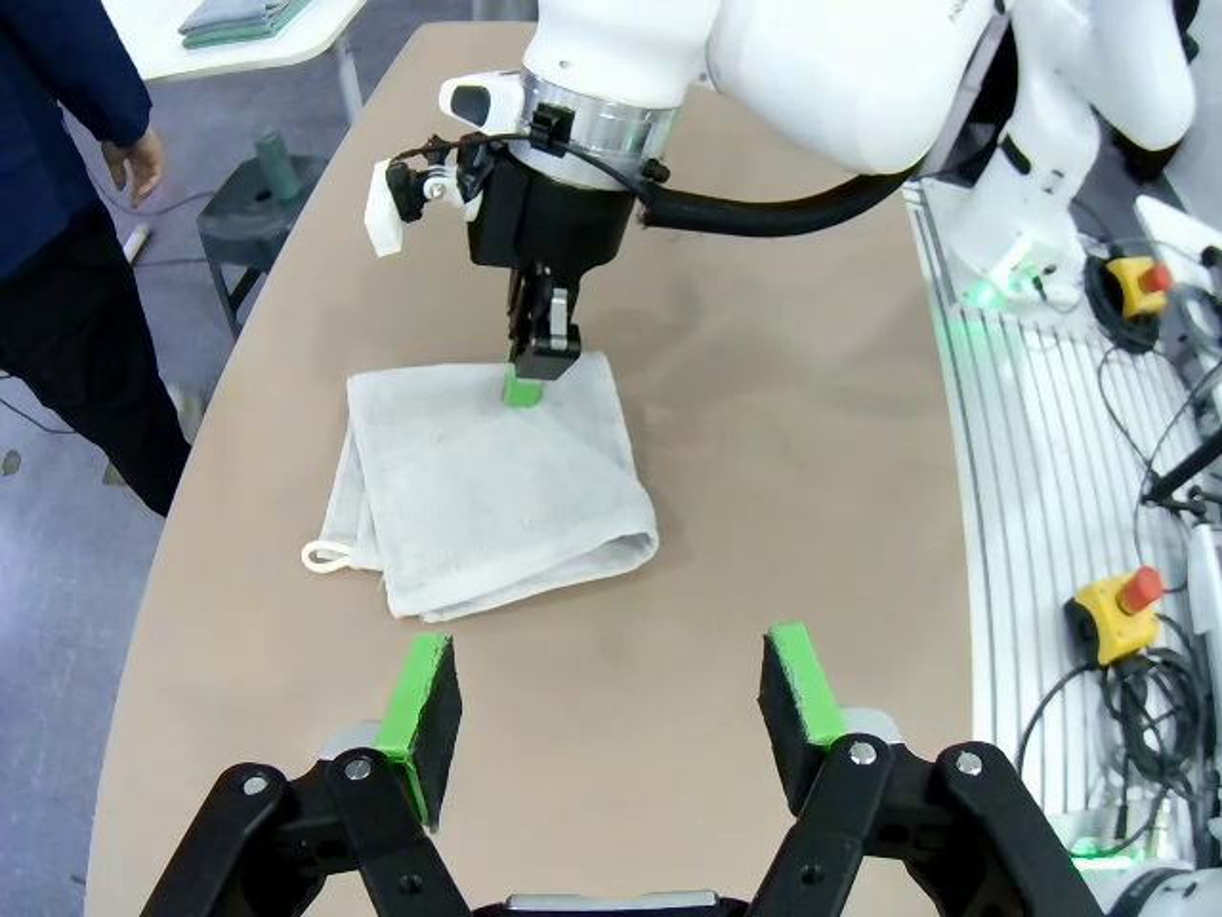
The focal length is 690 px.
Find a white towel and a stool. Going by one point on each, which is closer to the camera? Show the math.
White towel: at (485, 505), depth ≈ 46.4 cm
Stool: at (243, 224), depth ≈ 121.2 cm
Comparison: 46.4 < 121.2
Closer: white towel
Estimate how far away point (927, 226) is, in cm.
82.0
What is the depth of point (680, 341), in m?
0.54
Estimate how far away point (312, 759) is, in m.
0.39
